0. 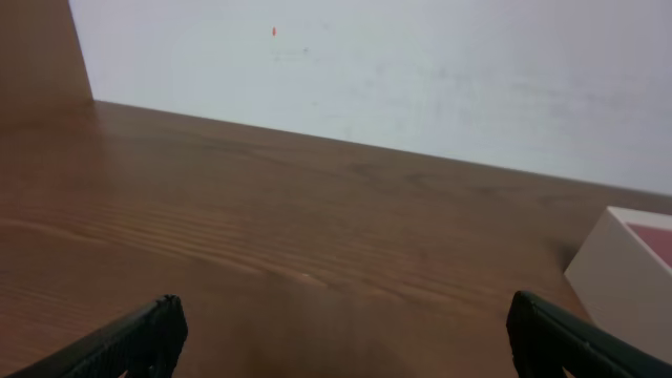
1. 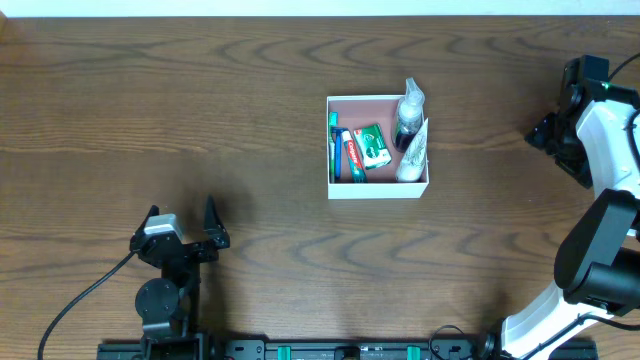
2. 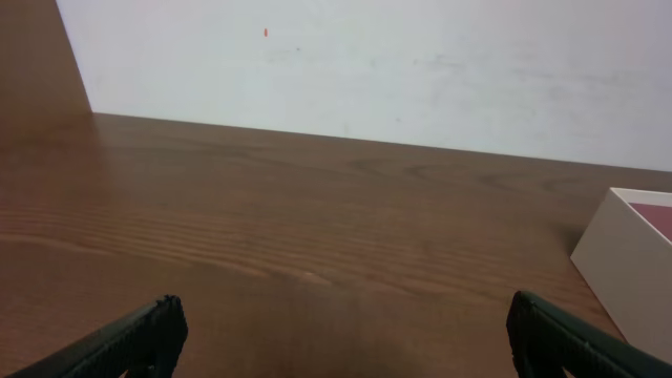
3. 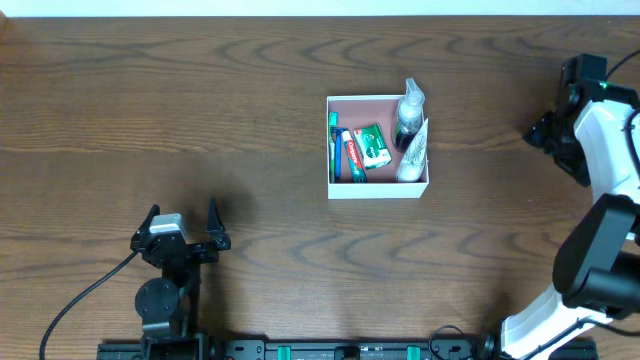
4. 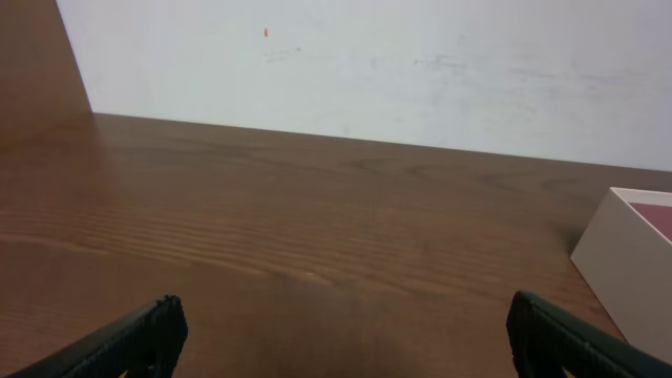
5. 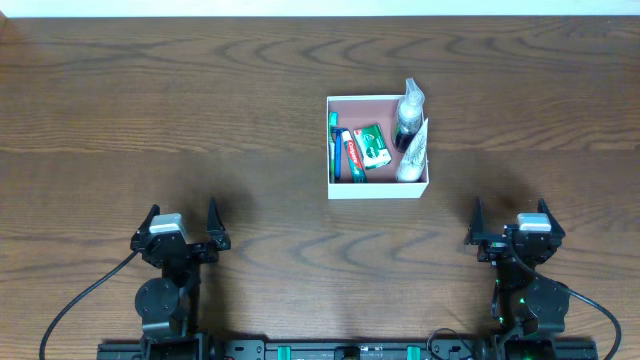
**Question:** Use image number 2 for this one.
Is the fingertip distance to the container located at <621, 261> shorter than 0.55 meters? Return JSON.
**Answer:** {"estimate": true}

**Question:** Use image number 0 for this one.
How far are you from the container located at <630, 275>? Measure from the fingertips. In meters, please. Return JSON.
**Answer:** {"estimate_m": 0.303}

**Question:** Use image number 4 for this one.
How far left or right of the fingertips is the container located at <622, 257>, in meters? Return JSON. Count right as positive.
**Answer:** {"right_m": 0.245}

